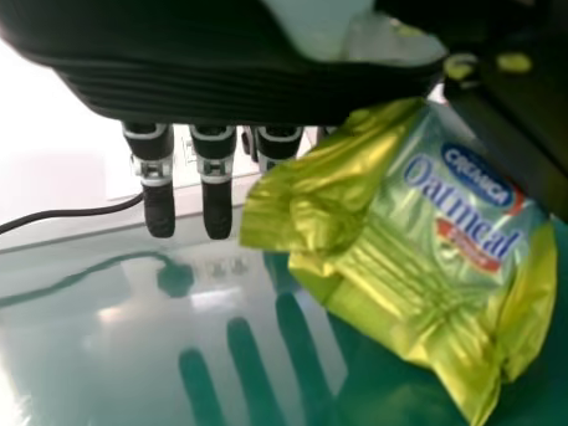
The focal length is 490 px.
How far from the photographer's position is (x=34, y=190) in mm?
418

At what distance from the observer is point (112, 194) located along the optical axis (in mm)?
402

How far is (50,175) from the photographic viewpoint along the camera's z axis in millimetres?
430

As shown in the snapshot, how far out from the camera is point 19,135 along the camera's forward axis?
45.4cm

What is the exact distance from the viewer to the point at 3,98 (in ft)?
1.477

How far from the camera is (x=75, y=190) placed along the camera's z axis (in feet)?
1.357

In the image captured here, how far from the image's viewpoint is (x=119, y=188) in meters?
0.408

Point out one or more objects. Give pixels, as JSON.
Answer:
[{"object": "packet", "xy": [400, 249]}]

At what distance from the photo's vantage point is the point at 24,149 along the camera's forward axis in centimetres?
45.5
